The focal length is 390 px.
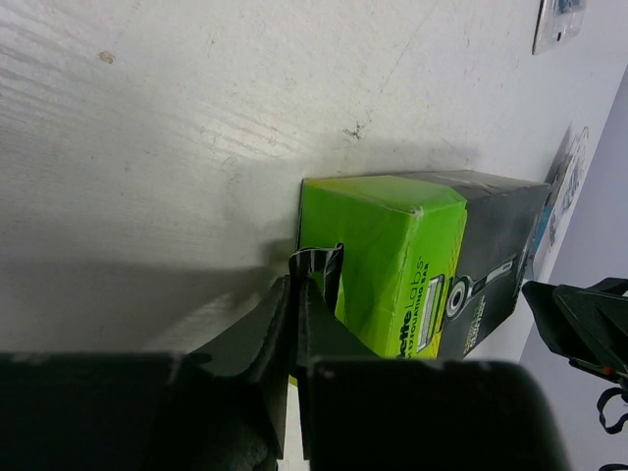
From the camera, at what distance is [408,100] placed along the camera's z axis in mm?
205

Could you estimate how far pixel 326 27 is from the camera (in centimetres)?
14.8

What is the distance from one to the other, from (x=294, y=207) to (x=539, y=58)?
304mm

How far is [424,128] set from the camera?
0.22m

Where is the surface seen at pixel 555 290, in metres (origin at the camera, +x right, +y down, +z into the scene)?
(0.203, 0.042, 0.319)

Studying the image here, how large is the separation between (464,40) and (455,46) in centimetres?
1.2

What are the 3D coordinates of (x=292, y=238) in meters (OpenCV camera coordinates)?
(-0.008, 0.000, 0.168)

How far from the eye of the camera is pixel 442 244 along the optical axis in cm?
15.1

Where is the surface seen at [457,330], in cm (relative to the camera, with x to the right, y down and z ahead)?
(7.4, 4.6, 19.4)

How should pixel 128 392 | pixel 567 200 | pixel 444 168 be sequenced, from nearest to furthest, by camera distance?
pixel 128 392, pixel 444 168, pixel 567 200

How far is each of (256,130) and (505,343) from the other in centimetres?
59.6

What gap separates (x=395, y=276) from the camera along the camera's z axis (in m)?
0.13

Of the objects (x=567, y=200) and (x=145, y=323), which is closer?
(x=145, y=323)

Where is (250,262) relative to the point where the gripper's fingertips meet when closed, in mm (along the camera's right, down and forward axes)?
(-19, -8, 4)

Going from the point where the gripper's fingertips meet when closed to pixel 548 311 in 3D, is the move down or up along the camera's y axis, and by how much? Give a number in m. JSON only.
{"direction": "down", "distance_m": 0.049}

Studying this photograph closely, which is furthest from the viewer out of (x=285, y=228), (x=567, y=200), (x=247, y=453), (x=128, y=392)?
(x=567, y=200)

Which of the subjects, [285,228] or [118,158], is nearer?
[118,158]

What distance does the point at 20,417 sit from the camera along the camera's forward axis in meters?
0.03

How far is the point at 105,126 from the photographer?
0.332 feet

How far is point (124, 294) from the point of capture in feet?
0.39

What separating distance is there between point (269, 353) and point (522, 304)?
2.080ft

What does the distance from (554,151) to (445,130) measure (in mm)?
316

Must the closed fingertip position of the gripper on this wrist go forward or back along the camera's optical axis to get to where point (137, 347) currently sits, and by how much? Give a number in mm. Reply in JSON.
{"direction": "back", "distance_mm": 23}

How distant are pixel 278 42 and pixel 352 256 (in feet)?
0.26

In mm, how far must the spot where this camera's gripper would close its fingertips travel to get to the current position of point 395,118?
107

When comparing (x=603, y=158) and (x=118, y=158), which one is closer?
(x=118, y=158)

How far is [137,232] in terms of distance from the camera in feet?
0.38
